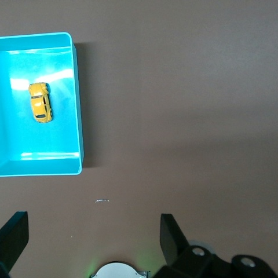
<question>Looking at this photo, what's the depth of the car near <41, 102>, in centimetres? Round it. Spell it out.</question>
<answer>fifty-seven centimetres</answer>
<question>What's the physical length of the car near <41, 102>, in centimetres? Round it. Spell it out.</question>
<answer>ten centimetres</answer>
<question>Jaw opening for the car near <41, 102>, in centimetres? Round it. Spell it out.</question>
<answer>five centimetres</answer>
<question>Need depth of the bin near <78, 115> from the camera. Report lengths in centimetres. Round it. Spell it out.</question>
<answer>fifty-three centimetres</answer>
